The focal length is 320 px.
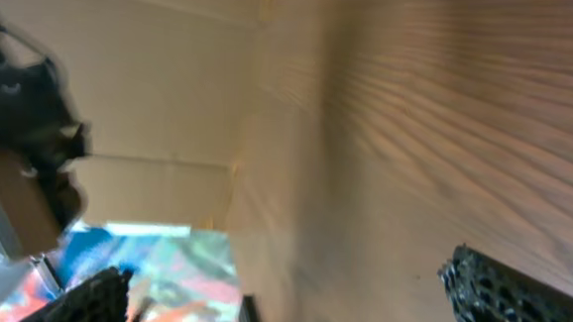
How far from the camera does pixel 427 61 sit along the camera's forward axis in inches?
10.48

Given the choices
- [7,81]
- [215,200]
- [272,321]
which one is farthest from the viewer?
[215,200]

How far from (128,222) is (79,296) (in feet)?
3.05

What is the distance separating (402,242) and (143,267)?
934 mm

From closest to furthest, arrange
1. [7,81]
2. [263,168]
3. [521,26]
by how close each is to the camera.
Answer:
[521,26], [7,81], [263,168]

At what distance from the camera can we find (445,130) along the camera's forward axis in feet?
0.79

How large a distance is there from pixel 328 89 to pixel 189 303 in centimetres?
95.1

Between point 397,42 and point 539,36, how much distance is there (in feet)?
0.44

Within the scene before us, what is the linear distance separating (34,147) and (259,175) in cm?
46.4

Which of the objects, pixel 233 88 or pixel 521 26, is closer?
pixel 521 26

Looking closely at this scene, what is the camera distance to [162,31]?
2.478 feet

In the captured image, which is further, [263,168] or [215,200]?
[215,200]

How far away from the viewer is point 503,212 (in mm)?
193

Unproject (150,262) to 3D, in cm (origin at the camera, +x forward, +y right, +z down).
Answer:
(98.1, -42.6, 31.6)

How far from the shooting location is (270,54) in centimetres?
70.5

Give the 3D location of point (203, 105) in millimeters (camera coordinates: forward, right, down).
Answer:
(844, -219, -146)

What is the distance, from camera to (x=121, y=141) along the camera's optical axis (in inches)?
32.10

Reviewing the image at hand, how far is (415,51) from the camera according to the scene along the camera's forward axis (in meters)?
0.28

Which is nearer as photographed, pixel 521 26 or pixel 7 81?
pixel 521 26

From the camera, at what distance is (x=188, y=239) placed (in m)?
0.99

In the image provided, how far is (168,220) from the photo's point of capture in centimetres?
93.2

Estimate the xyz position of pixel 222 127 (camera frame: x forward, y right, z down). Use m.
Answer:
(0.878, -0.176, -0.092)

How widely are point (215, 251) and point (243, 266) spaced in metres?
0.33
